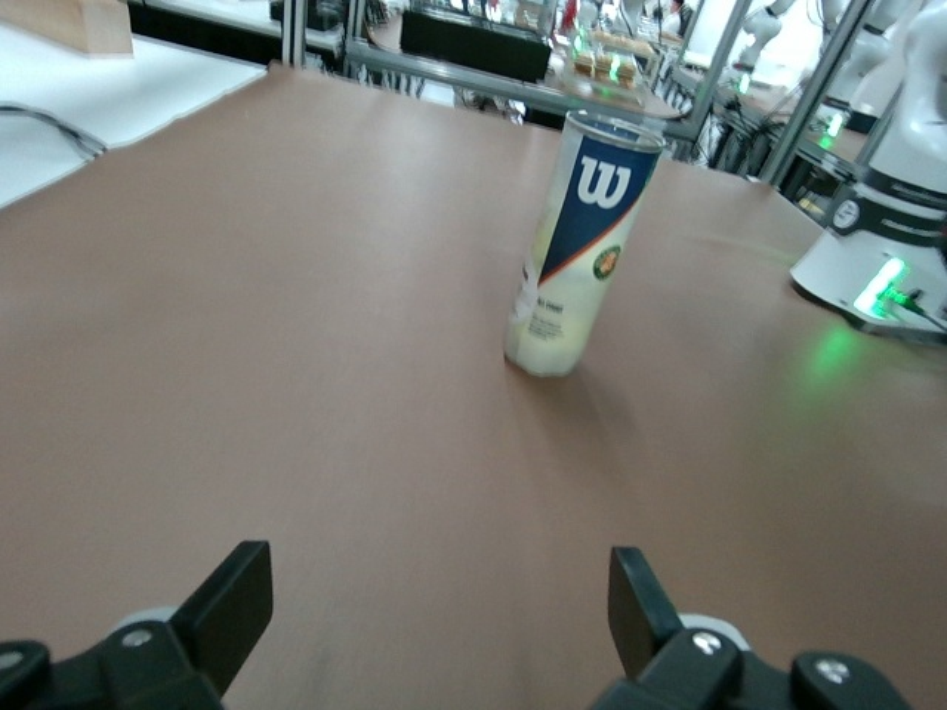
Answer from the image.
In which direction and by how much should the end effector translate sideways to align with the blue-and-white Wilson can @ <610, 156>?
(A) 4 inches to the right
(B) 4 inches to the left
Answer: A
How far forward is the blue-and-white Wilson can @ <610, 156>, measured from the fingertips along where the gripper points?
(A) 18 inches
(B) 61 inches
(C) 10 inches
(D) 33 inches
Answer: C
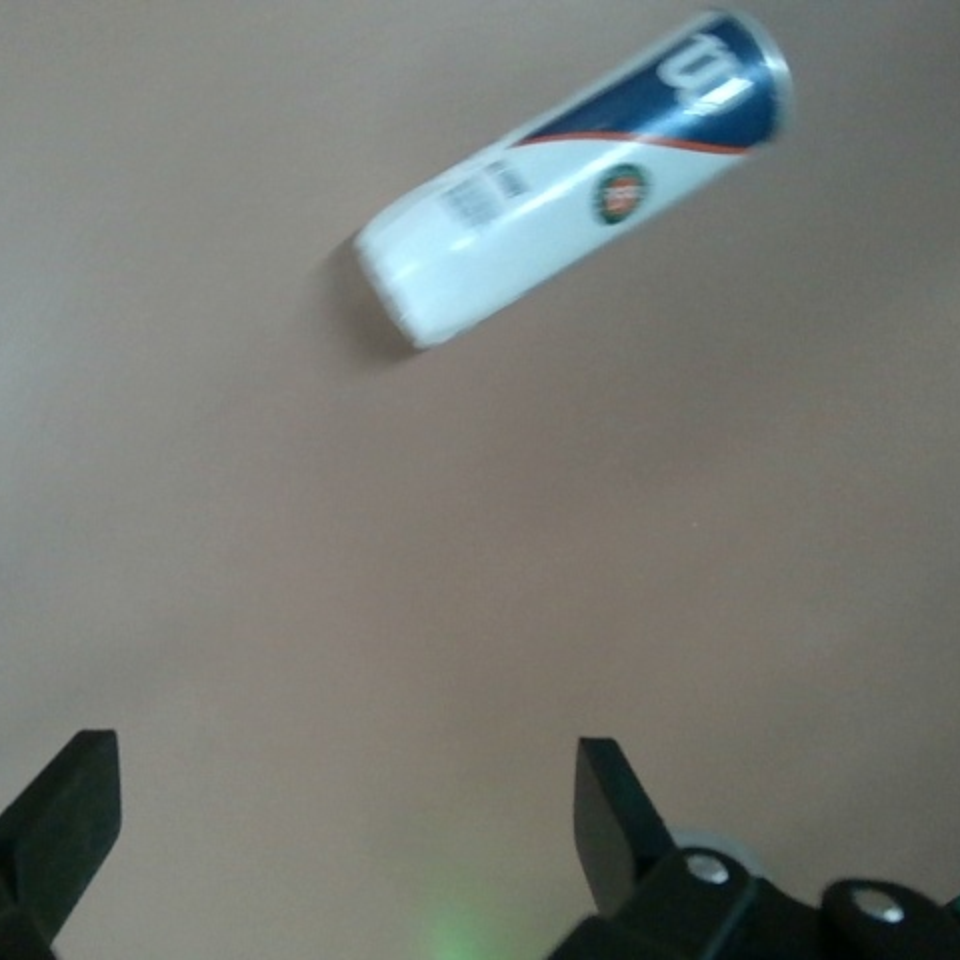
In which direction and by how much should the end effector translate sideways to align with the blue-and-white Wilson can @ <675, 119>?
(A) 6 inches to the left
(B) 6 inches to the right
Answer: B
How far forward is the blue-and-white Wilson can @ <675, 119>, measured from the fingertips along where the gripper points?
(A) 9 inches
(B) 4 inches
(C) 2 inches
(D) 19 inches
Answer: A
